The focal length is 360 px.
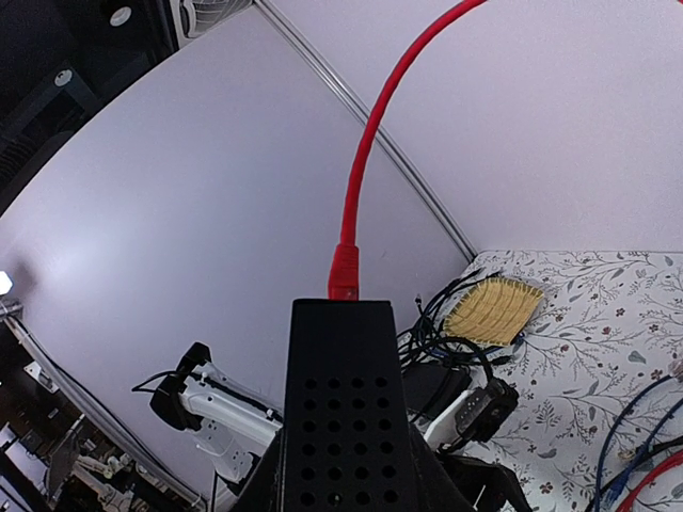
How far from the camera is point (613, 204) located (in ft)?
1.64

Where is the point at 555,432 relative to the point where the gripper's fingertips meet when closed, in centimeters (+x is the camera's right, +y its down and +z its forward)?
(28.1, 18.5, 29.5)

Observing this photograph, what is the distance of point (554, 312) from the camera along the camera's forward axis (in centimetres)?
57.1

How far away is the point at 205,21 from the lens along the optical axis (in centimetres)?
240.8

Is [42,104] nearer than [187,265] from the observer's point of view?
No

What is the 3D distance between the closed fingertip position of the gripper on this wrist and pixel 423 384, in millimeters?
604

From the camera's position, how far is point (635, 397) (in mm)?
330

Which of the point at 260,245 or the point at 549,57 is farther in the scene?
the point at 260,245

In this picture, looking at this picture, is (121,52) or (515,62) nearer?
(515,62)

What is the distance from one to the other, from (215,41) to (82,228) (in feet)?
1.88

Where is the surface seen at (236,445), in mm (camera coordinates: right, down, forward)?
(-185, 331, 554)

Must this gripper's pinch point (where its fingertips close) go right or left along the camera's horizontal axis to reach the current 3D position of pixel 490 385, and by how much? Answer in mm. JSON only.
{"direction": "right", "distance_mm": 116}

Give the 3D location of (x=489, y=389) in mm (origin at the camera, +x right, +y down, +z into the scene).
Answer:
(116, 108, 260)

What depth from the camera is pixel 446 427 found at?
28.0cm

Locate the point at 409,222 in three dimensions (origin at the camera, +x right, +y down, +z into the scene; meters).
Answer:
(0.176, -0.085, 0.959)

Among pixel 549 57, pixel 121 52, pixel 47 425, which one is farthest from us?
pixel 121 52

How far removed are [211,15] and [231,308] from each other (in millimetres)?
2716

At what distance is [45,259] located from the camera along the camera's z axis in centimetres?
68.4

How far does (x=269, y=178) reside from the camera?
0.85m

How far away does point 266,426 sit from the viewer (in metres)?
0.39

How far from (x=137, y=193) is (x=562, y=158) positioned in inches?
35.03

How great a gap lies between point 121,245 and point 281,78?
573 millimetres

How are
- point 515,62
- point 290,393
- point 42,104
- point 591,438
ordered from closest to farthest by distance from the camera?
point 290,393, point 591,438, point 515,62, point 42,104

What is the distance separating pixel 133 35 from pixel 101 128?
256.7 centimetres

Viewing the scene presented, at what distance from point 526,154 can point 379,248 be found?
1.478 ft

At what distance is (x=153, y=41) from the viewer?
2518mm

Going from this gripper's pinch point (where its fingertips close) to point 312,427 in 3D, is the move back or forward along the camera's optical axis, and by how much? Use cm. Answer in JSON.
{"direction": "back", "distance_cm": 2.4}
